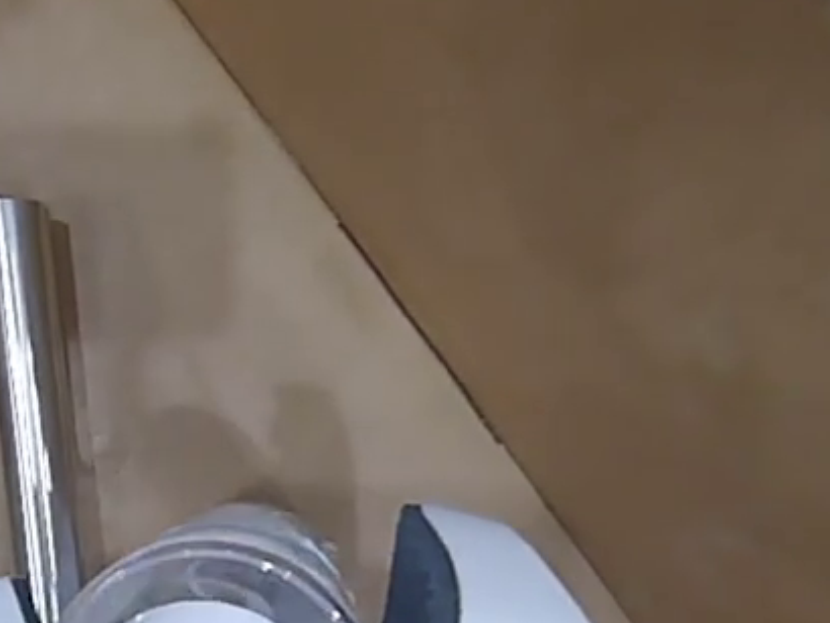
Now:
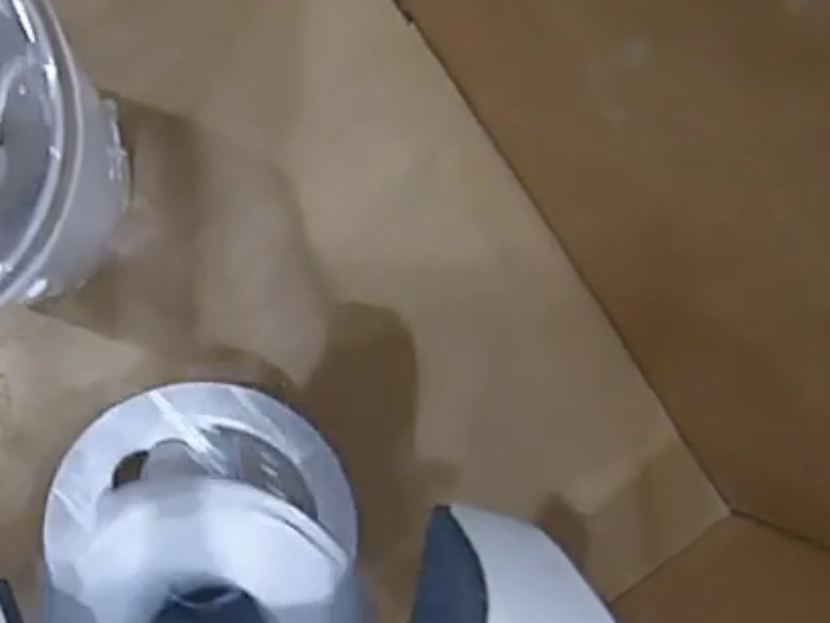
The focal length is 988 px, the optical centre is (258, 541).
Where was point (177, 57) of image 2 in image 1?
[312, 459]
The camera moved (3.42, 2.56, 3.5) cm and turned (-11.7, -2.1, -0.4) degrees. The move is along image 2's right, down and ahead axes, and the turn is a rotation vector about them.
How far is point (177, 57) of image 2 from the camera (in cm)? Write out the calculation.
In image 1: (312, 459)
Lens distortion: too large to triangulate
Depth by eye ~ 17.3 cm
